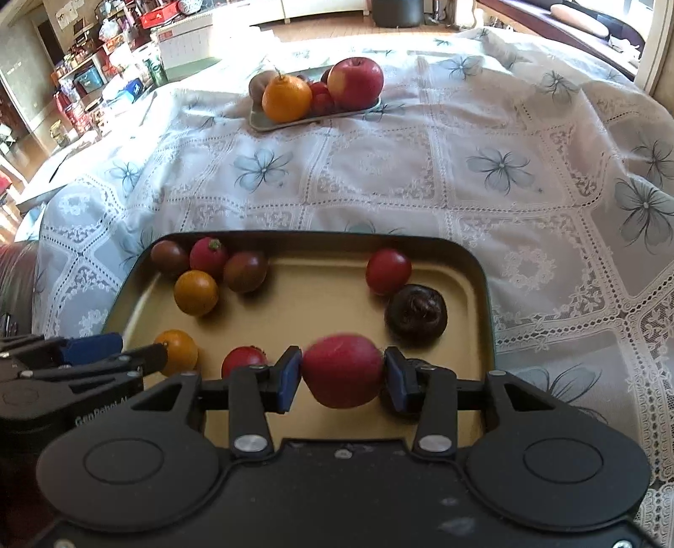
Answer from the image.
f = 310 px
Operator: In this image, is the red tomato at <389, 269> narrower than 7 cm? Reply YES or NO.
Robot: YES
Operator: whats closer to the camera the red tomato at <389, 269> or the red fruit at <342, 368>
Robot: The red fruit is closest.
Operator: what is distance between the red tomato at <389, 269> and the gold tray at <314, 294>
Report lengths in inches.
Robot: Around 2.5 in.
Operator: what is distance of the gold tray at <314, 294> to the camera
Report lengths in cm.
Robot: Maybe 25.2 cm.
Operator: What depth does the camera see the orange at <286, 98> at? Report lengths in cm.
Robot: Its depth is about 35.8 cm.
